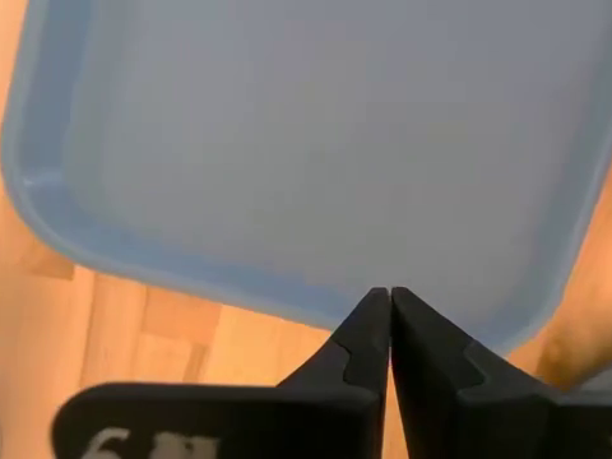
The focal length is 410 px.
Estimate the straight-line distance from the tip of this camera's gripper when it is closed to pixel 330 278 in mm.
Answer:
166

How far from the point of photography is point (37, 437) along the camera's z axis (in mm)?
287

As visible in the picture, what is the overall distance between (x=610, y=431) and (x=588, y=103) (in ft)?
0.977

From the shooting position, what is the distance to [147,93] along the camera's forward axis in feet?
0.834

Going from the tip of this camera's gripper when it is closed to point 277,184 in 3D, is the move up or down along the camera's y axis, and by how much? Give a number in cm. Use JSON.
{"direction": "up", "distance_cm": 4.9}

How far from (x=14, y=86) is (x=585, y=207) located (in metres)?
0.365

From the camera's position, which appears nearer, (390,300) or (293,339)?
(390,300)

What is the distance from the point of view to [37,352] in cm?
27.9

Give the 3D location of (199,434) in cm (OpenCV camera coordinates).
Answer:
(-0.9, 1.8, 3.7)

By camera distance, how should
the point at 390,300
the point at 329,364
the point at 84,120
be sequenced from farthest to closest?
the point at 84,120 > the point at 390,300 > the point at 329,364

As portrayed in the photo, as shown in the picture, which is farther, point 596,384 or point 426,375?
point 596,384

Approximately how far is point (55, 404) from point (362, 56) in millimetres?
299

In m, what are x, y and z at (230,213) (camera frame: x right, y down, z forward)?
(-0.047, -0.010, 0.265)

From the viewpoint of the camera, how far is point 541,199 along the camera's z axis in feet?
0.882

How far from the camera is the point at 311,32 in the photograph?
0.251 metres

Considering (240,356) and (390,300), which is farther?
(240,356)

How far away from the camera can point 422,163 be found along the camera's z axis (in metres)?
0.263

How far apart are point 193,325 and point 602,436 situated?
10.54 inches

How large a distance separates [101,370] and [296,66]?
0.758ft

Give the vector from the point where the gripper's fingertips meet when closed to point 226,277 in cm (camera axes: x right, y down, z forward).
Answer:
(-7.1, 1.0, 15.9)

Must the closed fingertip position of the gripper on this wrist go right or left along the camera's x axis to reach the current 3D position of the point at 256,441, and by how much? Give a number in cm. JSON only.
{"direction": "left", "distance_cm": 2.6}

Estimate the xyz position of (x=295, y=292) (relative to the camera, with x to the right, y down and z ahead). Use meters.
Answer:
(-0.006, 0.040, 0.266)

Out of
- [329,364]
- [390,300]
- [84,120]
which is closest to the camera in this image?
[329,364]

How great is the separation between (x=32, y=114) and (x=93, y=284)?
10.6cm

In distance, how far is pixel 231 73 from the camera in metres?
0.254

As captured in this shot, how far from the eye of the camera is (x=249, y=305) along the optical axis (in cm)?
25.7

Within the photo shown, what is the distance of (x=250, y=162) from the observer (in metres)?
0.261
